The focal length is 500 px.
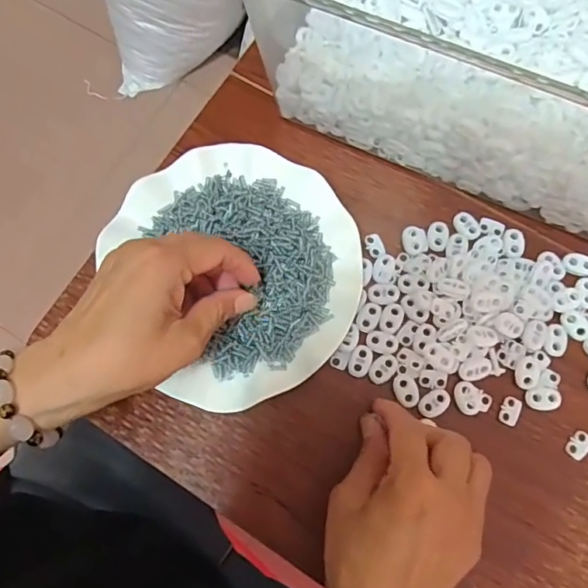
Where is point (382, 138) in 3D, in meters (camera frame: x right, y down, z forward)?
(0.065, -0.116, 0.374)

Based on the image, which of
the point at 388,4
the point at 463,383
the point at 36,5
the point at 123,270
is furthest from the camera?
the point at 36,5

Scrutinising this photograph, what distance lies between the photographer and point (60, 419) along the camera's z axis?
265 mm

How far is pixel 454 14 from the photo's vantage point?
1.183ft

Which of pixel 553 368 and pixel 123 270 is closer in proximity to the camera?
pixel 123 270

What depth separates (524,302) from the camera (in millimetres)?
349

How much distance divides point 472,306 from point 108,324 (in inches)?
9.40

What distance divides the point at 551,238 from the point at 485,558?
228 mm

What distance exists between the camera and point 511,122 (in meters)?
0.308

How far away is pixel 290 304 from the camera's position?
343mm

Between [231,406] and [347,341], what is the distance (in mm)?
93

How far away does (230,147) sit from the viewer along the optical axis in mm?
385

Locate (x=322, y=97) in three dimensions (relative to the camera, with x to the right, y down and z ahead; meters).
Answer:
(0.020, -0.141, 0.359)

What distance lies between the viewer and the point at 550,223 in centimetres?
37.3

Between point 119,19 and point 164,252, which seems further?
point 119,19

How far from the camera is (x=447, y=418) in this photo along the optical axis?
0.343 m

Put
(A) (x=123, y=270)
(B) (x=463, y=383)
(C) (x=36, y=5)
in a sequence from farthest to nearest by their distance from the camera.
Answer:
(C) (x=36, y=5)
(B) (x=463, y=383)
(A) (x=123, y=270)

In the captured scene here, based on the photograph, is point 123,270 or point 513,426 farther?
point 513,426

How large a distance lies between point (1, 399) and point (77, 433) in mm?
211

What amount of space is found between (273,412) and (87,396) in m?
0.131

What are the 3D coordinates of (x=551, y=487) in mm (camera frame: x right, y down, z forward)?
(170, 128, 332)

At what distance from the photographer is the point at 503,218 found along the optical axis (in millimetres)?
380

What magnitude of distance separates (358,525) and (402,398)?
0.332 ft
